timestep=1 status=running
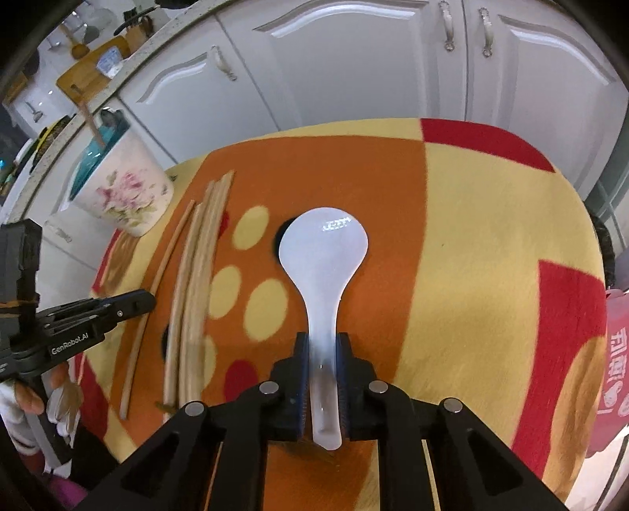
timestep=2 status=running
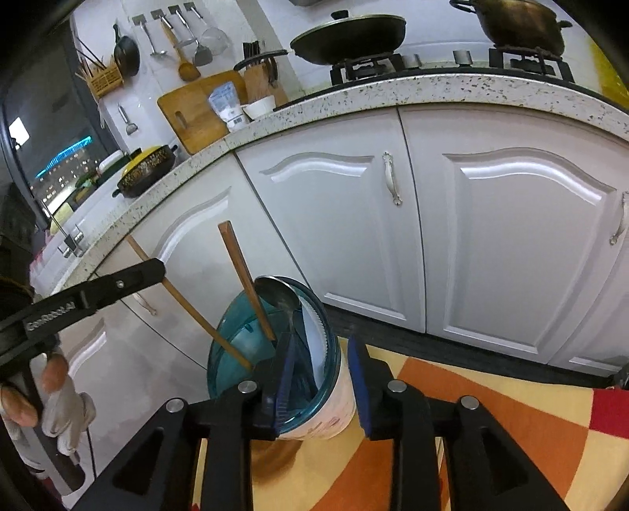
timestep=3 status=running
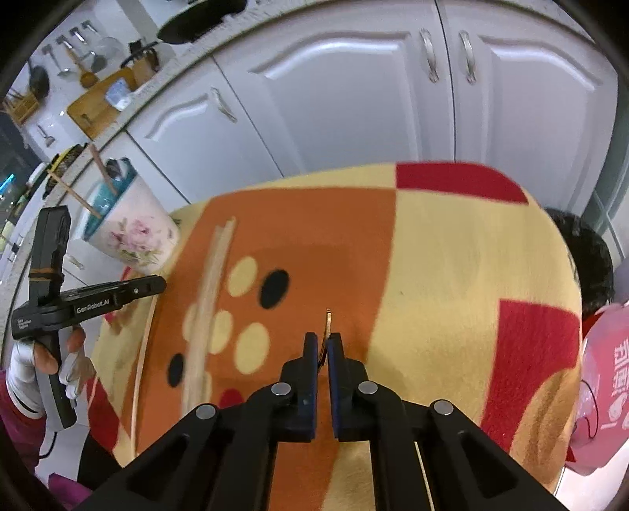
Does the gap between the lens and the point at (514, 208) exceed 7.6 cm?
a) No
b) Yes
b
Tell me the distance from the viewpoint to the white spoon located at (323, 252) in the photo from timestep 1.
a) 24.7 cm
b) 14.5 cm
b
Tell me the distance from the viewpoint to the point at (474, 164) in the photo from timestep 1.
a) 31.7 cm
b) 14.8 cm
b
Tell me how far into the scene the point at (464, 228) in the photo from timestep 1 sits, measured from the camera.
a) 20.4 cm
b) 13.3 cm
b
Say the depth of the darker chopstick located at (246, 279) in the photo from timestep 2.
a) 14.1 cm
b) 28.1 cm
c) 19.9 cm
c
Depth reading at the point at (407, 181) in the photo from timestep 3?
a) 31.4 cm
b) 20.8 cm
b
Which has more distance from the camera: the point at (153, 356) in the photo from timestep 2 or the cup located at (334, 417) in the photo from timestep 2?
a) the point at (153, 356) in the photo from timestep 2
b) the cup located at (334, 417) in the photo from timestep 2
a
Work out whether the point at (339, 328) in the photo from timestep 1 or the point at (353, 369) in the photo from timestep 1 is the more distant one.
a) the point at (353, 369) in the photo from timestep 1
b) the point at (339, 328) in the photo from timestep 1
b
